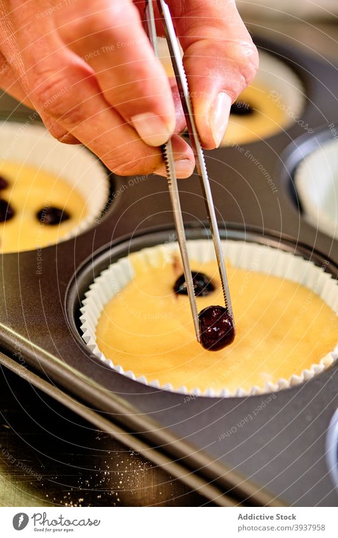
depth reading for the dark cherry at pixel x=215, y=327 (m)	0.275
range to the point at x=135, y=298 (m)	0.312
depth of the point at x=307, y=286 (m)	0.314
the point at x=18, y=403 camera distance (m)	0.277
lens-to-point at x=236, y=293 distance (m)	0.311
